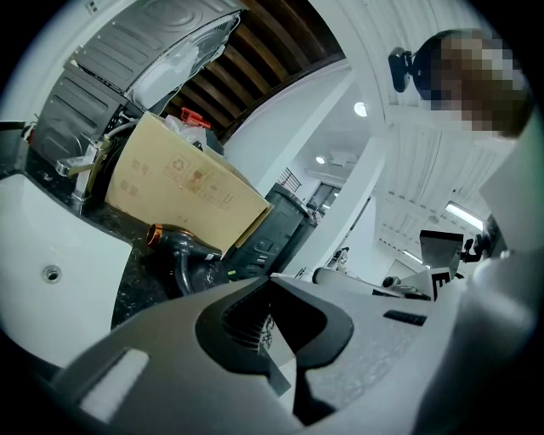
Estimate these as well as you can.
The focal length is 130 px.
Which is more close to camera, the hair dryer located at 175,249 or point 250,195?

That would be the hair dryer located at 175,249.

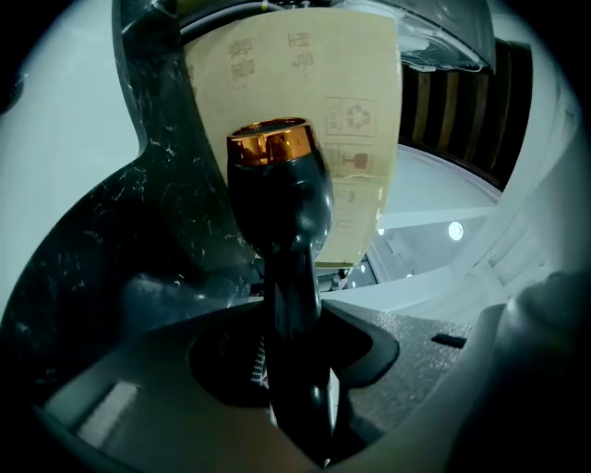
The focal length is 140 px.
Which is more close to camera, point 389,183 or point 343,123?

That would be point 343,123.

